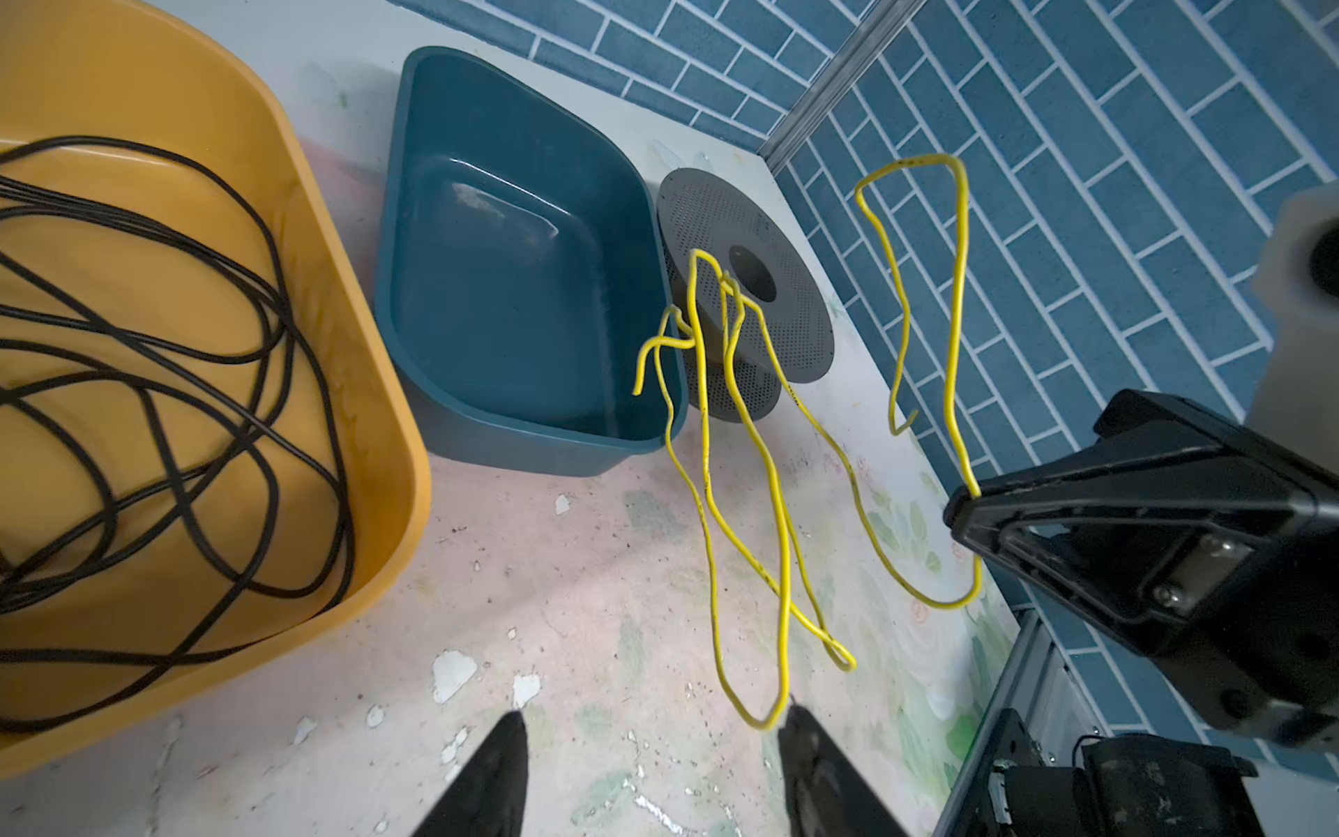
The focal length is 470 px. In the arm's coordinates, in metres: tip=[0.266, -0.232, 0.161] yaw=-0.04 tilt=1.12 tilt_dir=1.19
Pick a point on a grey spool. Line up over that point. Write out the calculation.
Grey spool: pixel (708, 216)
Spot straight below the gripper: (440, 751)
Offset right in the image ≈ 0.115 m
Offset up in the image ≈ 0.353 m
Image right, in the arm's axes = (cos(yaw), sin(yaw)) = (cos(-0.04), sin(-0.04)) = (0.999, -0.040)
Image up, in the arm's axes = (-sin(yaw), cos(yaw)) = (0.040, 0.999)
Move = offset right × image right + offset up × image up = 0.115 × (0.999, -0.040) + 0.353 × (0.040, 0.999) = (0.129, 0.348) m
New position = tip + move = (0.266, -0.232) + (0.129, 0.348) = (0.395, 0.116) m
Length of the move = √(0.129² + 0.348²) = 0.371 m
Lined up already (within 0.02 m)? 0.371 ≥ 0.02, so no
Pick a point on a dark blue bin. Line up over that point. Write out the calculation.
Dark blue bin: pixel (523, 286)
Spot straight below the gripper: (440, 751)
Offset right in the image ≈ -0.004 m
Offset up in the image ≈ 0.260 m
Image right, in the arm's axes = (cos(yaw), sin(yaw)) = (cos(-0.04), sin(-0.04)) = (0.999, -0.040)
Image up, in the arm's axes = (-sin(yaw), cos(yaw)) = (0.040, 0.999)
Move = offset right × image right + offset up × image up = -0.004 × (0.999, -0.040) + 0.260 × (0.040, 0.999) = (0.006, 0.260) m
New position = tip + move = (0.266, -0.232) + (0.006, 0.260) = (0.272, 0.028) m
Length of the move = √(0.006² + 0.260²) = 0.260 m
Lined up already (within 0.02 m)? 0.260 ≥ 0.02, so no
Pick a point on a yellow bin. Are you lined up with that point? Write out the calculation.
Yellow bin: pixel (104, 68)
Spot straight below the gripper: (440, 751)
Offset right in the image ≈ -0.189 m
Offset up in the image ≈ 0.222 m
Image right, in the arm's axes = (cos(yaw), sin(yaw)) = (cos(-0.04), sin(-0.04)) = (0.999, -0.040)
Image up, in the arm's axes = (-sin(yaw), cos(yaw)) = (0.040, 0.999)
Move = offset right × image right + offset up × image up = -0.189 × (0.999, -0.040) + 0.222 × (0.040, 0.999) = (-0.180, 0.229) m
New position = tip + move = (0.266, -0.232) + (-0.180, 0.229) = (0.086, -0.003) m
Length of the move = √((-0.180)² + 0.229²) = 0.291 m
Lined up (within 0.02 m)? 0.291 ≥ 0.02, so no
